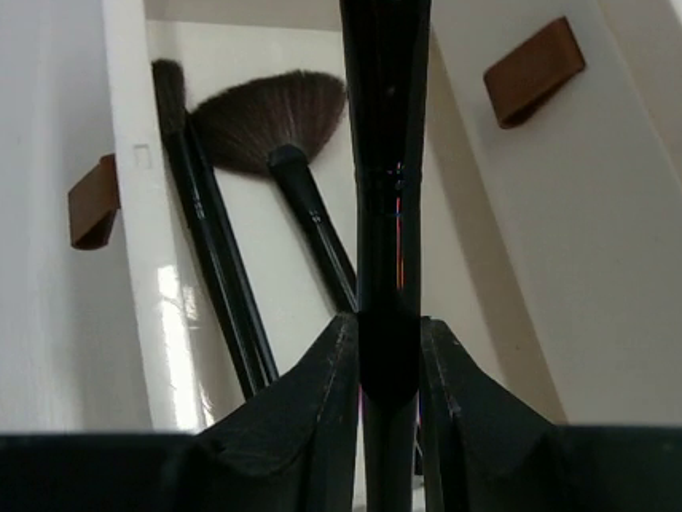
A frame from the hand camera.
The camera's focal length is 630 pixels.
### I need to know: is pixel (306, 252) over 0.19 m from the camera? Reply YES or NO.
YES

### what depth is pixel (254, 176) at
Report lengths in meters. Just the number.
0.281

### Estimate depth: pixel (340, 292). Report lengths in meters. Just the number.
0.267

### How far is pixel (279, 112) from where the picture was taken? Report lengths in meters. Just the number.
0.285

